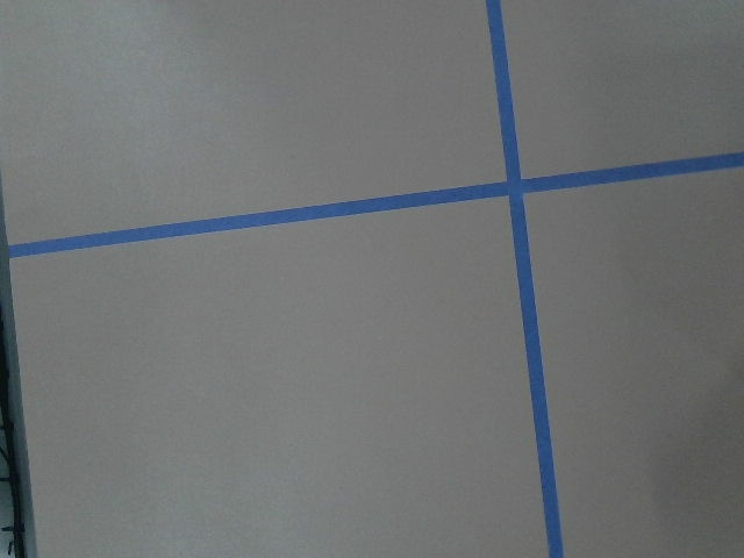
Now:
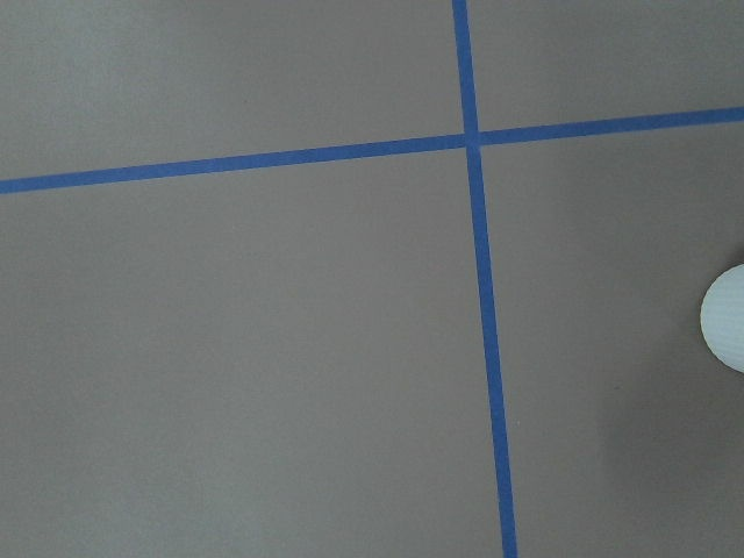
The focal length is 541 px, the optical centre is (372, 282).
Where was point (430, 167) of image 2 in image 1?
[473, 216]
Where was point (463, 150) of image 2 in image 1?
[505, 198]
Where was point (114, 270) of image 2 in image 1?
[172, 320]
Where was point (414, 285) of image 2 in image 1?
[459, 332]
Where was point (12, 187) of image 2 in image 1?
[77, 243]
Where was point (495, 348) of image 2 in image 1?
[542, 395]
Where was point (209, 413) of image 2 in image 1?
[263, 456]
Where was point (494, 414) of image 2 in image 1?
[542, 461]
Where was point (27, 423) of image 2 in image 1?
[95, 464]
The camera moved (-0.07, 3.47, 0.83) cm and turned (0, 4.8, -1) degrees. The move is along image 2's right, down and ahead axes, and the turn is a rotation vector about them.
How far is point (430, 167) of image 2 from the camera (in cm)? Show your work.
Match in image 1: (473, 216)
Lens distortion: small
Corrected for the turn = (473, 216) rotated by (0, -4.8, 1) degrees = (428, 218)
Shift in y = 218 - 167 = 51 px
Pixels from centre = 218 - 282 = -64 px
Depth = (focal length * move down - pixels from centre * move ahead) / shift = (541 * 3.47 - (-64) * 0.83) / 51 = (1877.27 - (-53.12)) / 51 = 1930.39 / 51 = 37.9 cm
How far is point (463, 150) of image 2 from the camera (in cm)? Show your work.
Match in image 1: (505, 198)
Lens distortion: small
Corrected for the turn = (505, 198) rotated by (0, -4.8, 1) degrees = (459, 201)
Shift in y = 201 - 150 = 51 px
Pixels from centre = 201 - 282 = -81 px
Depth = (focal length * move down - pixels from centre * move ahead) / shift = (541 * 3.47 - (-81) * 0.83) / 51 = (1877.27 - (-67.23)) / 51 = 1944.5 / 51 = 38.1 cm
